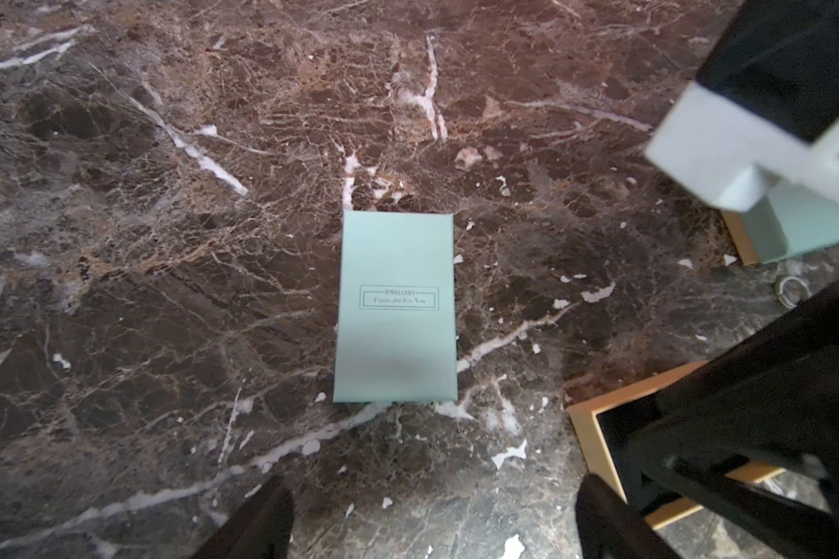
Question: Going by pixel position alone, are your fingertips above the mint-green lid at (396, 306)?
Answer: no

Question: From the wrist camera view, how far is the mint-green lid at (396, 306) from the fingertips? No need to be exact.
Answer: about 8 centimetres

